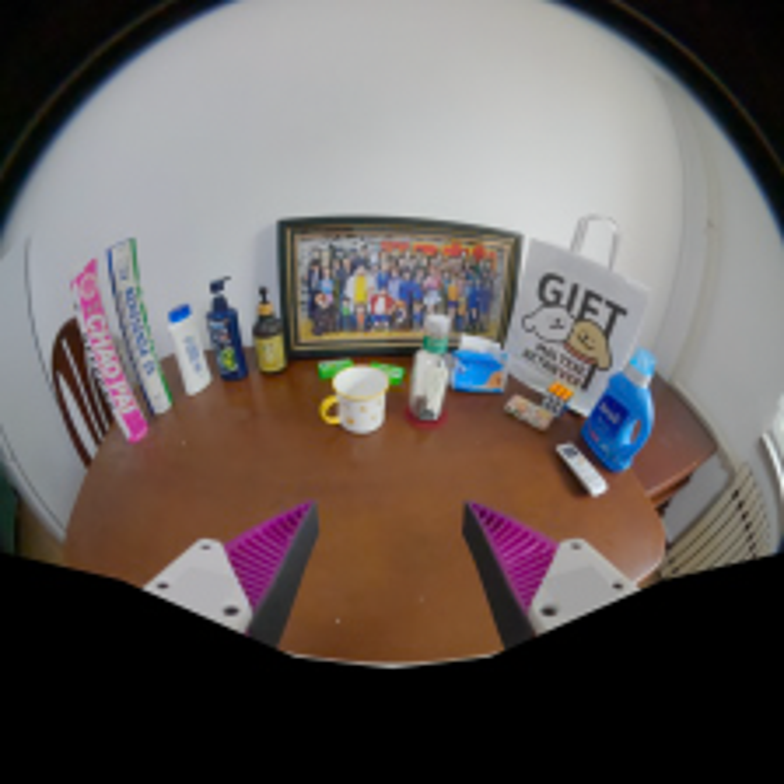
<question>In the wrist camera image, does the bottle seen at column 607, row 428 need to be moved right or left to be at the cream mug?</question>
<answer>left</answer>
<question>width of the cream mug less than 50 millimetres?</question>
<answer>no</answer>
